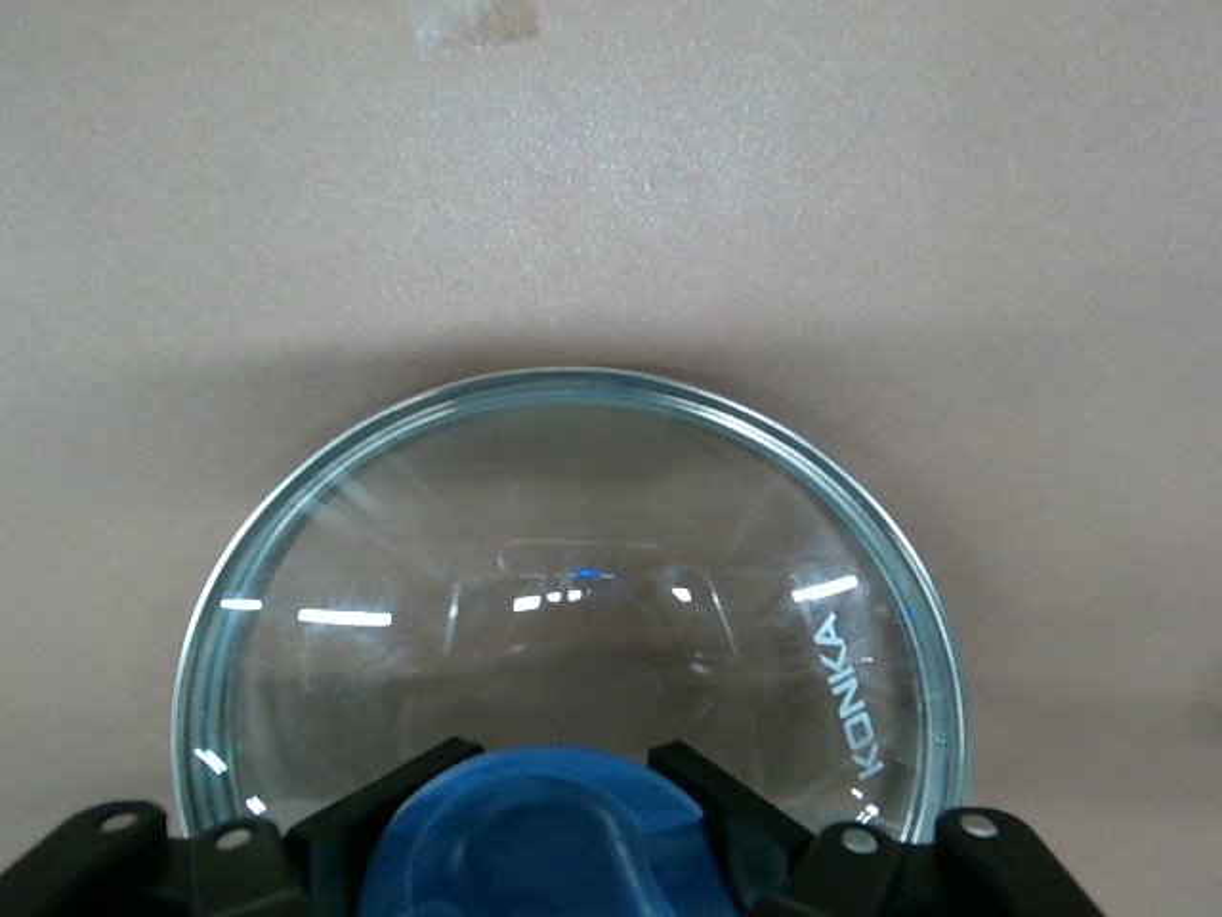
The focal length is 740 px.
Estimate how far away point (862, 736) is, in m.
0.174
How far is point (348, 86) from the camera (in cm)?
13.9
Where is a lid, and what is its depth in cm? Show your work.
Pixel: (600, 558)
Opposite edges: (201, 597), (939, 607)
Size in the image = √((939 − 201)² + (607 − 597)²) = 738 px
Real size ≈ 16.2 cm
Distance = focal length × real size / size in the image = 740 × 16.2 / 738 = 16.2 cm
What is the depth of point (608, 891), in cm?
11.0
